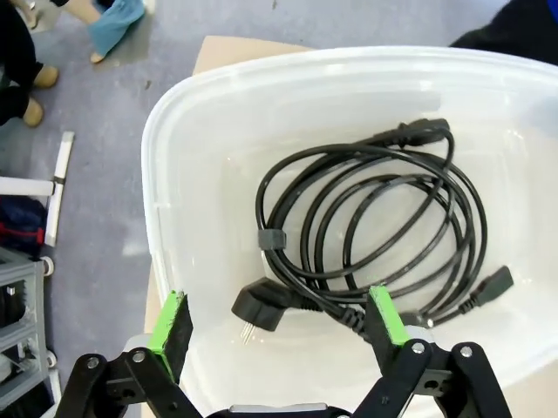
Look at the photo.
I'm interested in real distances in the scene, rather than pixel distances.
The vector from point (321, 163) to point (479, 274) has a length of 18.3 cm.
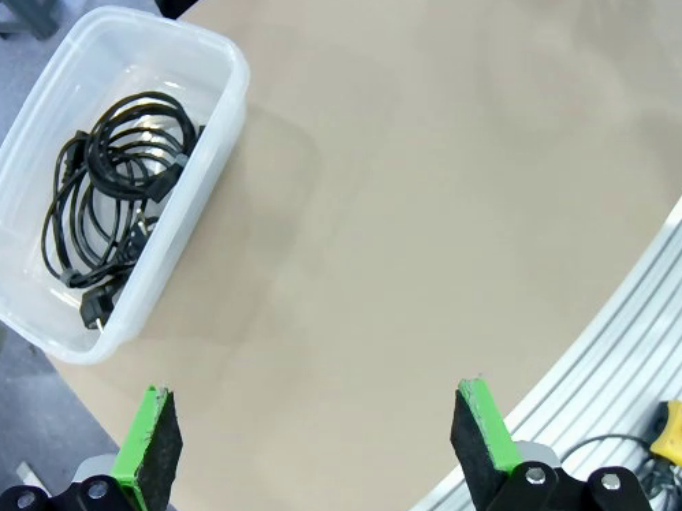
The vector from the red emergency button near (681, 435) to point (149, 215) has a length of 74.7 cm.
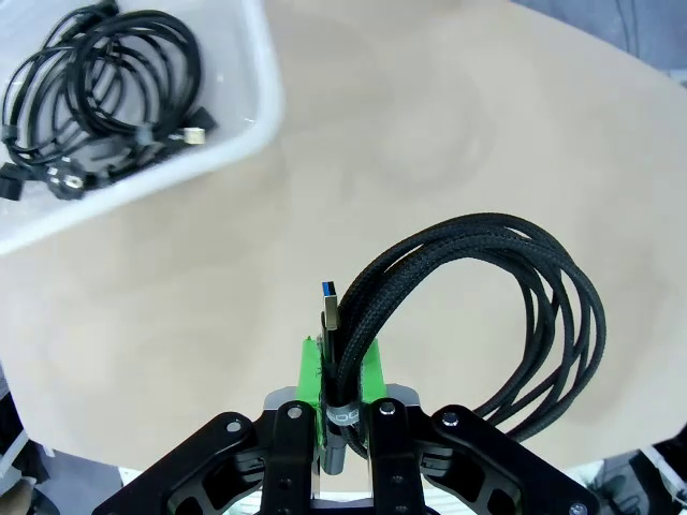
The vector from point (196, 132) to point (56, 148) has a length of 14.6 cm.
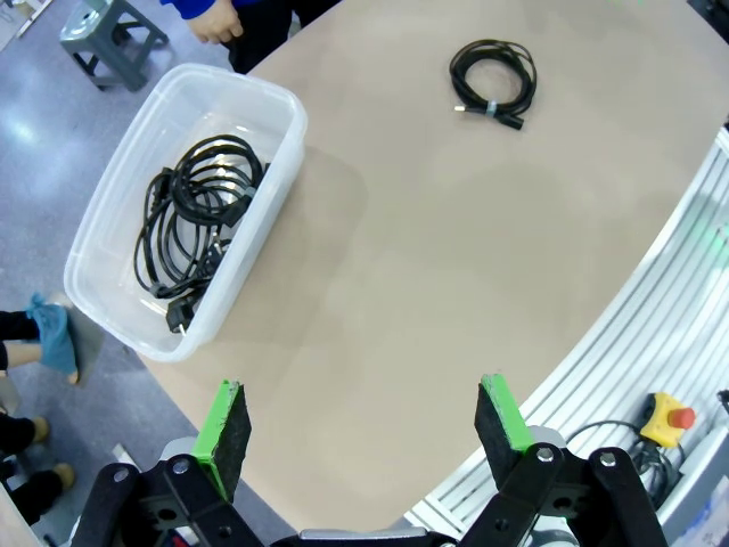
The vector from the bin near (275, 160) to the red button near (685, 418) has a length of 71.2 cm.
